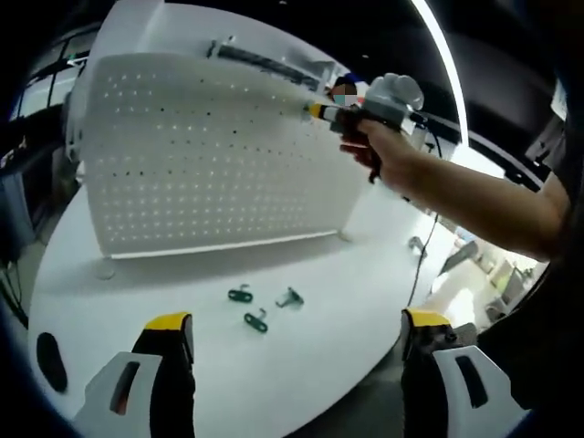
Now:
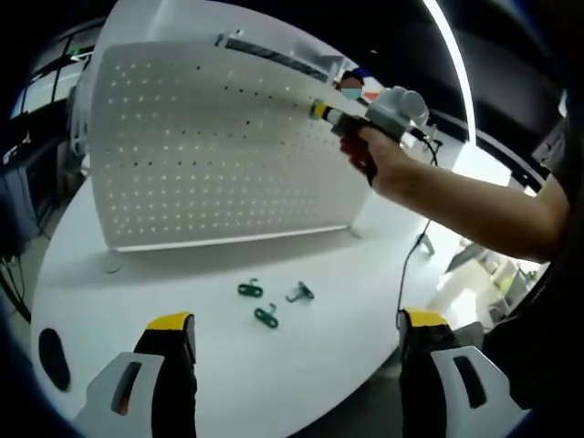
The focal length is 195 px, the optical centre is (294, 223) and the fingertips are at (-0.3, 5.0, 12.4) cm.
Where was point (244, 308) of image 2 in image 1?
[234, 314]
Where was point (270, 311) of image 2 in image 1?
[259, 316]
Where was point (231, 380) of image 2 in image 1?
[223, 384]
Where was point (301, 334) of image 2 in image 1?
[291, 339]
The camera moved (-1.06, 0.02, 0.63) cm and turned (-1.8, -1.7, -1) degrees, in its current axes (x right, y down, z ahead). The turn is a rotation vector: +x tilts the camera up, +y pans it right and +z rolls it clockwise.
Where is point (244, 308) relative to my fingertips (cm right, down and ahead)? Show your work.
Same point in image 1: (234, 314)
Lens distortion: too large to triangulate
Depth ≈ 29.3 cm
Right of the camera ≈ -8.4 cm
Down from the camera ≈ 14.2 cm
From the fingertips = (right, down, depth) - fingertips = (-8.4, 14.2, 29.3) - (-0.3, 5.0, 12.4) = (-8.1, 9.2, 16.9) cm
Is that point where the fingertips would close? no
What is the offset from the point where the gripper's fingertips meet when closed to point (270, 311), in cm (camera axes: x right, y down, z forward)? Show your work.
Same point in image 1: (259, 316)
Lens distortion: small
Corrected for the turn = (259, 316) rotated by (1.8, 1.7, 1) degrees = (264, 308)
Disparity in x = 264 - 270 = -6 px, too small to triangulate
Depth ≈ 30.7 cm
Right of the camera ≈ -4.2 cm
Down from the camera ≈ 15.0 cm
From the fingertips = (right, down, depth) - fingertips = (-4.2, 15.0, 30.7) - (-0.3, 5.0, 12.4) = (-3.9, 10.0, 18.3) cm
Is that point where the fingertips would close? no
